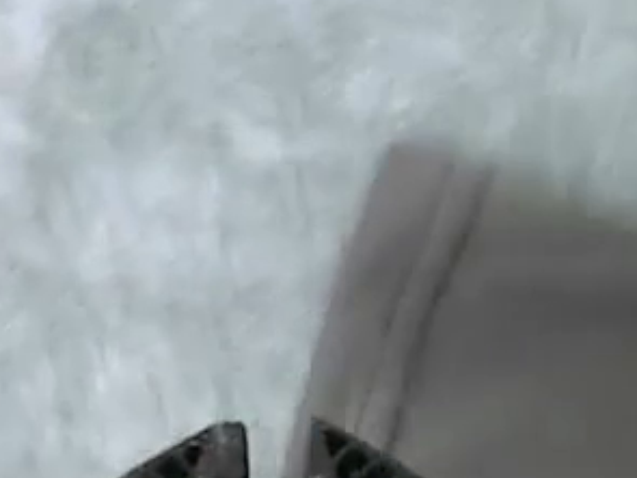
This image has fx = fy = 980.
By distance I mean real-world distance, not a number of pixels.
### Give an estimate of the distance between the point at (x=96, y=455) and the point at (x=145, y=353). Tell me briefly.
They're about 2.2 centimeters apart.

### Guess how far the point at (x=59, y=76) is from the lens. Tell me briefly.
16.9 centimeters.

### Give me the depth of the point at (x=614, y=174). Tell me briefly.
Roughly 18.6 centimeters from the viewpoint.

